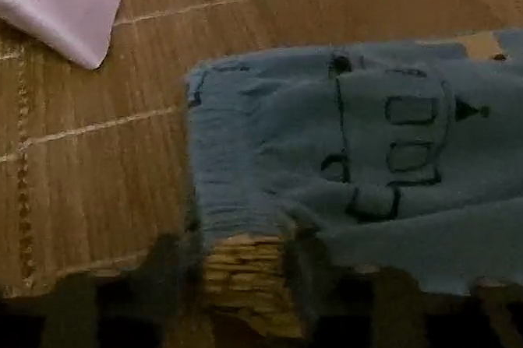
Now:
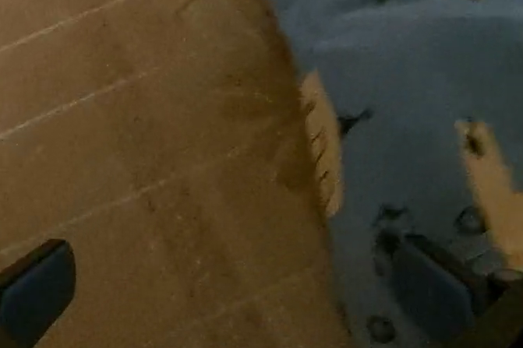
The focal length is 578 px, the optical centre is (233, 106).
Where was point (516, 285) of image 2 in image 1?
on the gripper
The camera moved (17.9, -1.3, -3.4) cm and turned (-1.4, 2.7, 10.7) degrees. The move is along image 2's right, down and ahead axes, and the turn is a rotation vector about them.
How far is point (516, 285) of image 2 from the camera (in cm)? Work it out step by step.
In image 1: it moves with the camera, so can't triangulate
Estimated depth ≈ 9.3 cm
